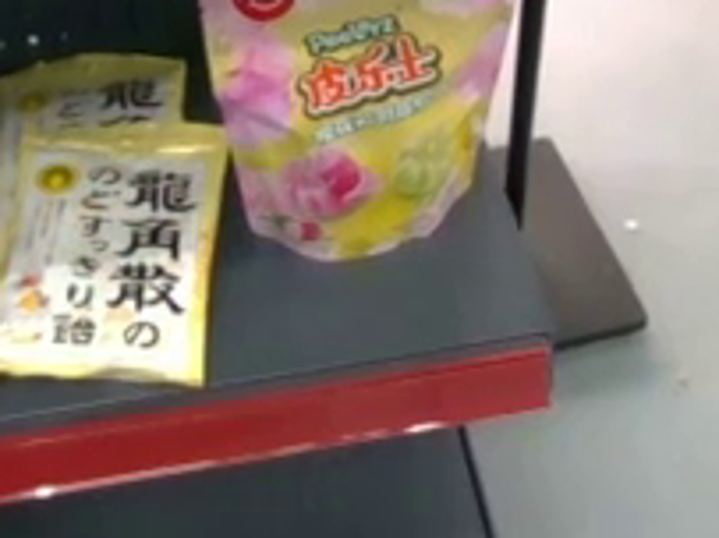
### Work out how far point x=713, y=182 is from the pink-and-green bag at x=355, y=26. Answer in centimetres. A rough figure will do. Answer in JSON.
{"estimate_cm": 98}

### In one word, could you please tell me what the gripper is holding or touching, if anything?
Nothing

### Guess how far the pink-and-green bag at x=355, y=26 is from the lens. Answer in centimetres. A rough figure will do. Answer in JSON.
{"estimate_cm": 63}

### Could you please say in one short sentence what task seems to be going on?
Bagged goods on a store-like shelf are being viewed, perhaps to pick or arrange them.

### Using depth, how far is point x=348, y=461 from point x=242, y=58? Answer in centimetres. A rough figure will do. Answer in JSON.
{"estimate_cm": 56}

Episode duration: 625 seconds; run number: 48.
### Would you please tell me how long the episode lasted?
625 seconds

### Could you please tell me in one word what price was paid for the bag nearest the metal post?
Unknown

